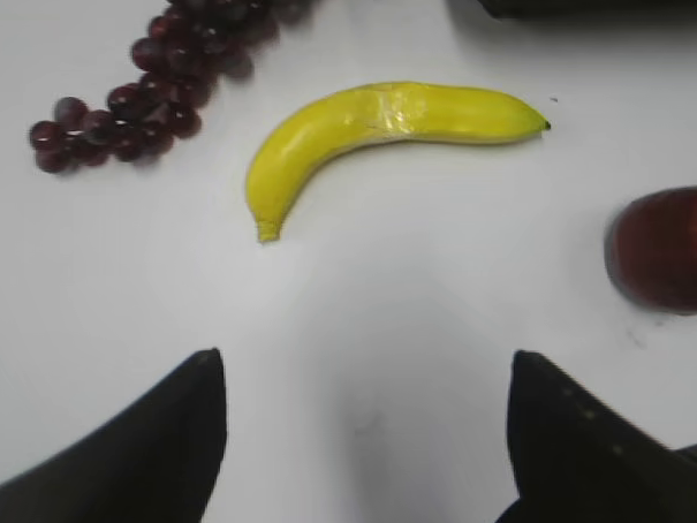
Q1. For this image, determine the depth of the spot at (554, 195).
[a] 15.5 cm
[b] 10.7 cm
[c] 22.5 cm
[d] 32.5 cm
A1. d

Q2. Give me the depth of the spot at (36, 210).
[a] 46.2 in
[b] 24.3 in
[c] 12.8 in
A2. c

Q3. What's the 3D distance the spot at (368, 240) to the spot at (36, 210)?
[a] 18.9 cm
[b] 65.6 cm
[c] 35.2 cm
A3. a

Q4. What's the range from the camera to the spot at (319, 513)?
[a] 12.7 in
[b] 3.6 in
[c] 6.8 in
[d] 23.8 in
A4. a

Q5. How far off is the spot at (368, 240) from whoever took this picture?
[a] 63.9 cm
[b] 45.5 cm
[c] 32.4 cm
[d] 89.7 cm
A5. c

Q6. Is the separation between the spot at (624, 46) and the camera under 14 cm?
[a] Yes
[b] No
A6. b

